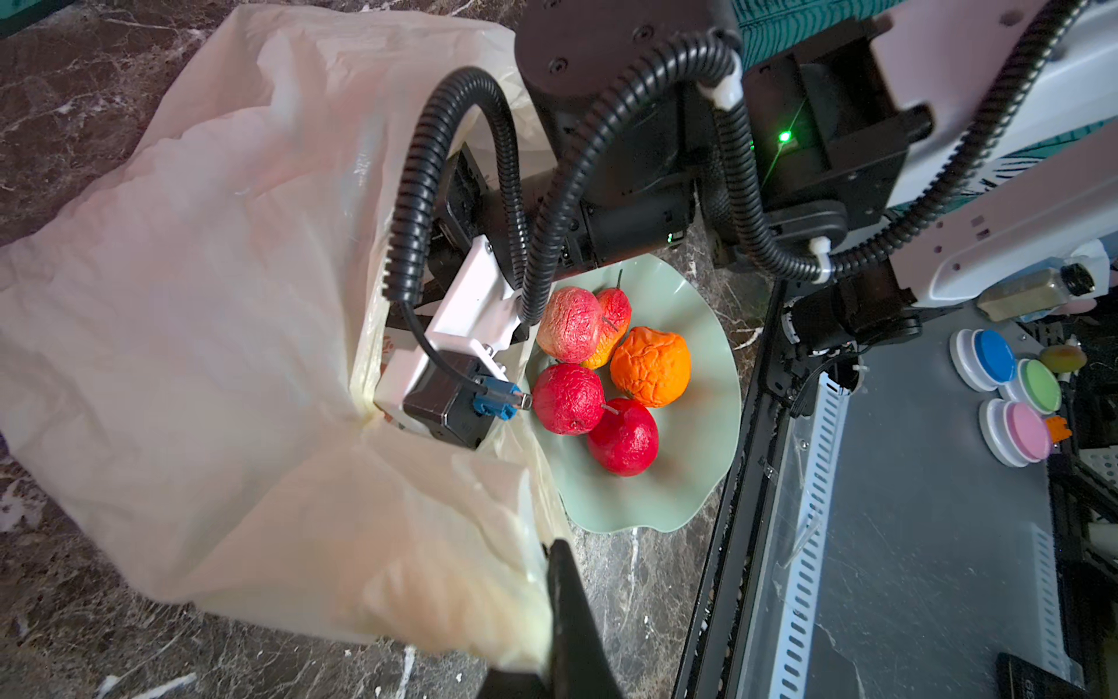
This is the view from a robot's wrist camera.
The width of the smooth red fruit seen at (626, 435) is 0.052m.
The bumpy red fruit seen at (572, 316) lies at roughly 0.298m from the camera.
From the viewpoint of this photo, the orange fruit seen at (650, 367) is 0.328m away.
From the lens, the smooth red fruit seen at (626, 435) is about 0.309m away.
Measured in 3D, the distance from the smooth red fruit seen at (626, 435) to the orange fruit seen at (650, 367) is 0.057m.
